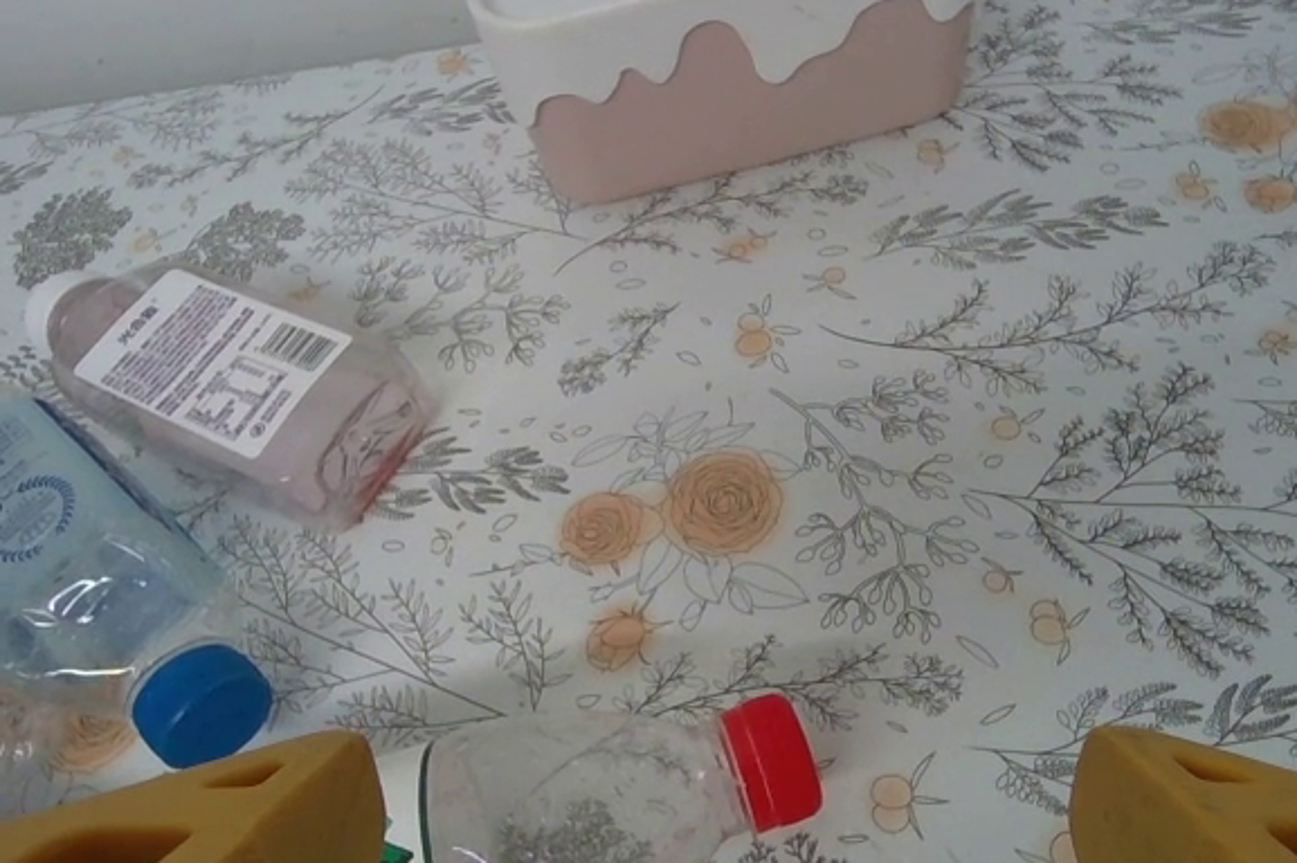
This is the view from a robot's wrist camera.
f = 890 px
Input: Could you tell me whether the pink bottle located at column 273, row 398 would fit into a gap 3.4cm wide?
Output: no
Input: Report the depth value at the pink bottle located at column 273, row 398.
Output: 28.8cm
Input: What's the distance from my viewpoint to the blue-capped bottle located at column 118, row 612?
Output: 25.2cm
